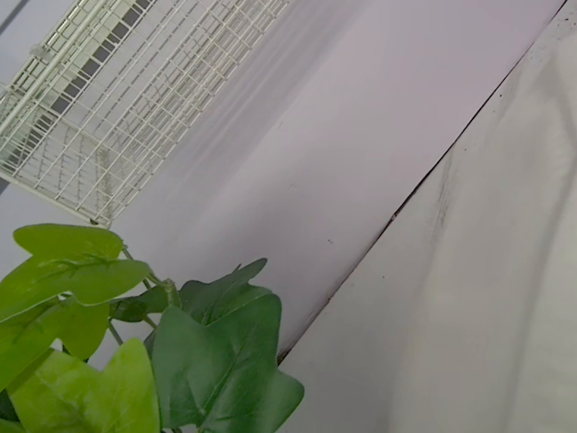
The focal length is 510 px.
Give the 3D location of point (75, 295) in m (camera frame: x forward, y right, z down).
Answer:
(0.218, -0.077, 0.027)

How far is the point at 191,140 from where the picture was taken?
53.8cm

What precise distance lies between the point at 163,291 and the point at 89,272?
0.139 feet

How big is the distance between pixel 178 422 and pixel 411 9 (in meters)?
0.461

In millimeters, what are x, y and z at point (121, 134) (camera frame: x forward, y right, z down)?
(504, -143, -71)

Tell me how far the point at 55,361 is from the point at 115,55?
32.8 centimetres

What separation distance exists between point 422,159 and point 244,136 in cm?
22.1

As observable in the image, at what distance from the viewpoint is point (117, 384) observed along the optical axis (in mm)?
215

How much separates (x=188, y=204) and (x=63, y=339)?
0.352 meters

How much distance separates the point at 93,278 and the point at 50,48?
0.303 metres

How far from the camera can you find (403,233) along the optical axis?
615 mm

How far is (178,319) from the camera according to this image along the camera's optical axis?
225 millimetres

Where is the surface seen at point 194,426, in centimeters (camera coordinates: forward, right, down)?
(22.2, -3.4, 7.8)

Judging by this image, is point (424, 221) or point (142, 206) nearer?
point (142, 206)

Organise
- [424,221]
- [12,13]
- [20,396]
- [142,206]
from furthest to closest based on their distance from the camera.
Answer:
[424,221], [142,206], [12,13], [20,396]

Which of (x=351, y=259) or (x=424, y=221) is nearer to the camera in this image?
(x=424, y=221)

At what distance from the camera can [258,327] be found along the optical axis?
234mm

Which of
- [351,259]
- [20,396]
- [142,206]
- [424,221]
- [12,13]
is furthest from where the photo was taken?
[351,259]

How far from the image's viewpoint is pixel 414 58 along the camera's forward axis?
1.836ft

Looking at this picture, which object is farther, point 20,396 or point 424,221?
point 424,221

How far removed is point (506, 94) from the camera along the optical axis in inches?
23.32

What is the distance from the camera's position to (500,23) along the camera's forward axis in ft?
1.875

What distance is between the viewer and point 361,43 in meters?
0.537
